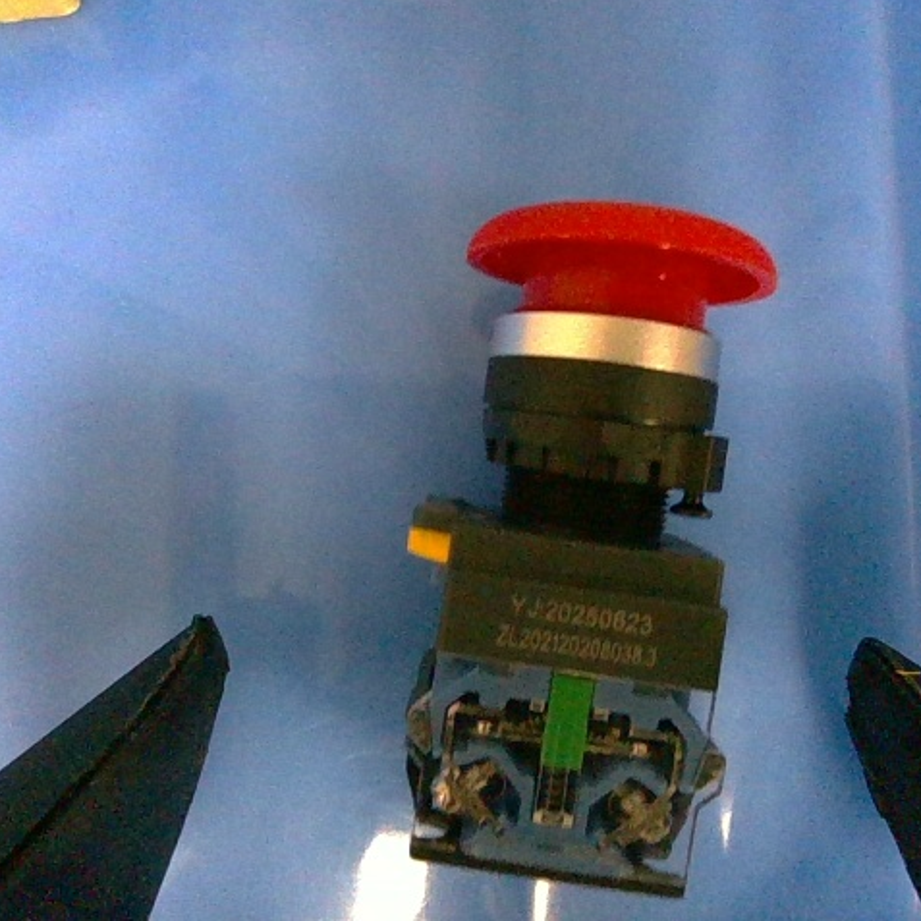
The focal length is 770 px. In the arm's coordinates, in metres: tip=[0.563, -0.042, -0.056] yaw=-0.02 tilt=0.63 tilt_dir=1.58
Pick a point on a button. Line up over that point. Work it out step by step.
Button: pixel (582, 576)
Going straight down, the gripper lands at: (522, 631)
Error right in the picture ≈ 0.005 m
Error up in the picture ≈ 0.008 m
Picture right, in the arm's axes = (cos(yaw), sin(yaw)) = (cos(-0.02), sin(-0.02)) = (1.000, -0.020)
Picture up, in the arm's axes = (-sin(yaw), cos(yaw)) = (0.020, 1.000)
Move = error right × picture right + error up × picture up = 0.005 × (1.000, -0.020) + 0.008 × (0.020, 1.000) = (0.005, 0.008) m
Goal = tip + move = (0.563, -0.042) + (0.005, 0.008) = (0.568, -0.034) m
Distance to move = √(0.005² + 0.008²) = 0.009 m
Lined up already (within 0.02 m)? 0.009 < 0.02, so yes
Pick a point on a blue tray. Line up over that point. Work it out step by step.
Blue tray: pixel (130, 381)
Going straight down, the gripper lands at: (522, 631)
Error right in the picture ≈ -0.062 m
Error up in the picture ≈ 0.036 m
Picture right, in the arm's axes = (cos(yaw), sin(yaw)) = (cos(-0.02), sin(-0.02)) = (1.000, -0.020)
Picture up, in the arm's axes = (-sin(yaw), cos(yaw)) = (0.020, 1.000)
Move = error right × picture right + error up × picture up = -0.062 × (1.000, -0.020) + 0.036 × (0.020, 1.000) = (-0.061, 0.037) m
Goal = tip + move = (0.563, -0.042) + (-0.061, 0.037) = (0.502, -0.005) m
Distance to move = √((-0.061)² + 0.037²) = 0.071 m
Lined up already (within 0.02 m)? 0.071 ≥ 0.02, so no
